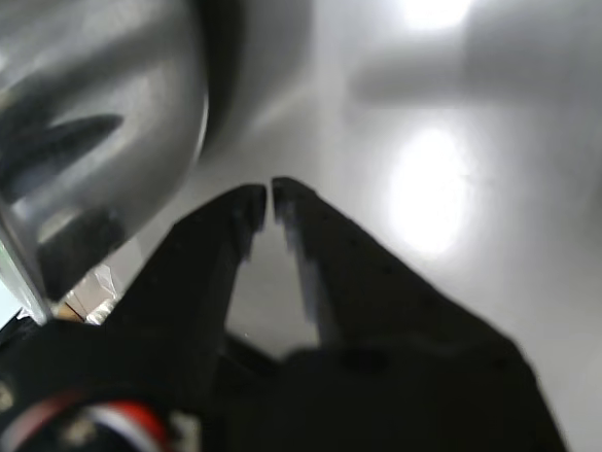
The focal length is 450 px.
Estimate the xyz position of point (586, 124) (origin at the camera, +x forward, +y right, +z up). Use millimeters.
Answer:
(95, 76, 27)

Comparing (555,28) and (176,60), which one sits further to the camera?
(176,60)

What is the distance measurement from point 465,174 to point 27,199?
0.125 metres

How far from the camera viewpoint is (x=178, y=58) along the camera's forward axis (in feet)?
0.420

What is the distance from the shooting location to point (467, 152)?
124 mm

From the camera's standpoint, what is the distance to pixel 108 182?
124mm

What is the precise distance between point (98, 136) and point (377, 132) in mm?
86

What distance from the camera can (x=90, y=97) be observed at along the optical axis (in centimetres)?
10.3

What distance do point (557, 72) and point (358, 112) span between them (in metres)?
0.067

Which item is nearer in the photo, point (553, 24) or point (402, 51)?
point (553, 24)

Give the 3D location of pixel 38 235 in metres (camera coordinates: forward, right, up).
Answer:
(0.101, -0.070, -0.002)

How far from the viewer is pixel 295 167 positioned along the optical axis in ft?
0.559

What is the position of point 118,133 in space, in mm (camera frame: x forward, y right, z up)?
(118, -53, 27)

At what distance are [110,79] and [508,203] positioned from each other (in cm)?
12.3

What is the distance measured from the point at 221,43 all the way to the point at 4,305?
0.513 metres

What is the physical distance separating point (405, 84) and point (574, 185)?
0.193 ft

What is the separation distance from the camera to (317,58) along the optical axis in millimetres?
133

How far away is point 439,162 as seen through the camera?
5.21 inches

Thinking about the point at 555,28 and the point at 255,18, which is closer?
the point at 555,28

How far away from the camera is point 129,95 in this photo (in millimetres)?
116

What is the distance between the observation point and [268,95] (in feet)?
0.510
